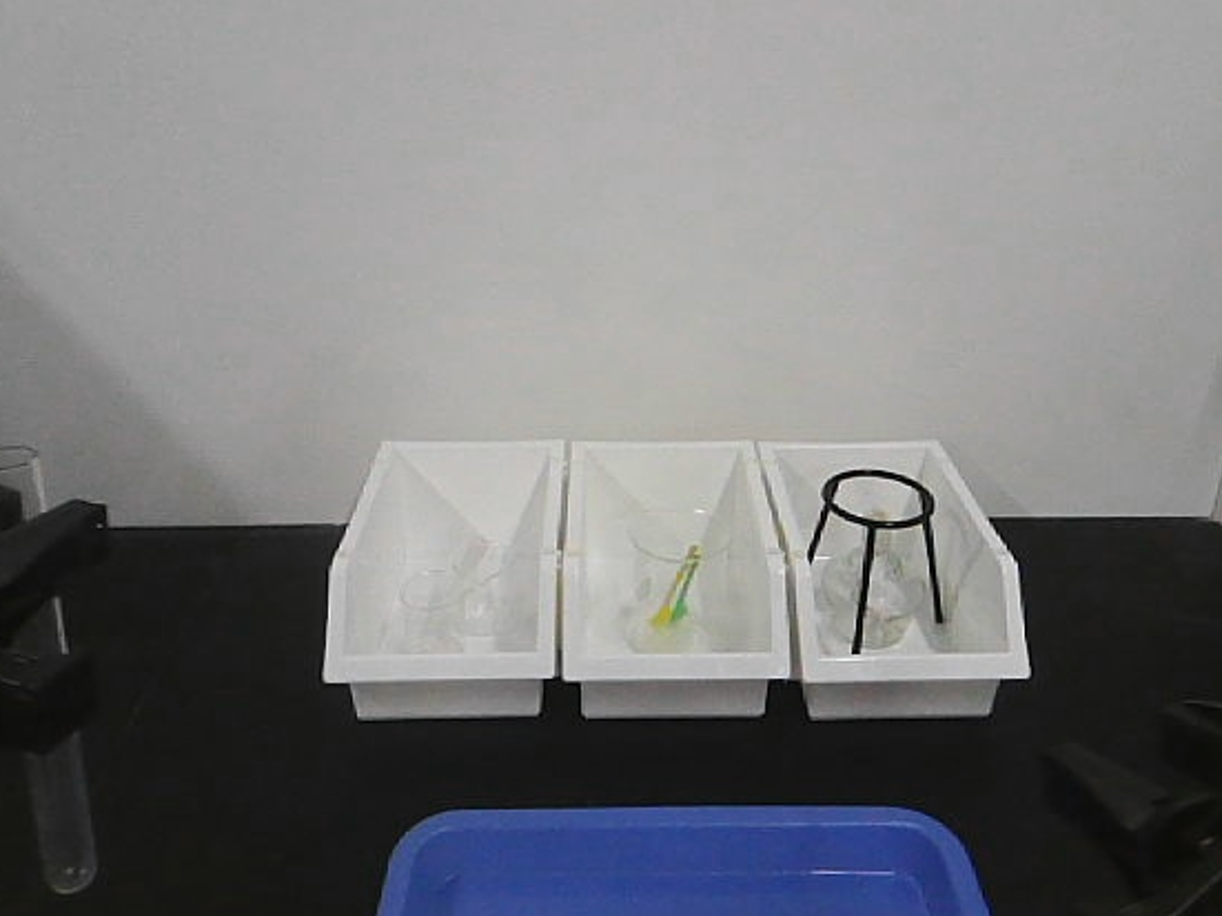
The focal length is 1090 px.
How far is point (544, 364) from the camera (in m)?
0.951
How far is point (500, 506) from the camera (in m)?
0.933
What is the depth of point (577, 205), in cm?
90.0
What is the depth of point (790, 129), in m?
0.874
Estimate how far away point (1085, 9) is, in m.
0.846
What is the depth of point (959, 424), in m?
0.986
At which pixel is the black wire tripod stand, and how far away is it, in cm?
(854, 473), 91.4 cm
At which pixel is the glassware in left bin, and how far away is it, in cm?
(440, 608), 85.7 cm
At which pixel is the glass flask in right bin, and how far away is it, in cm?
(894, 613), 85.3 cm
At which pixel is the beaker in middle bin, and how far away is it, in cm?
(668, 562), 93.7 cm
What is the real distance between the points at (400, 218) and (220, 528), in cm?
35.0
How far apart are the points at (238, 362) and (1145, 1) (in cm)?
79.5
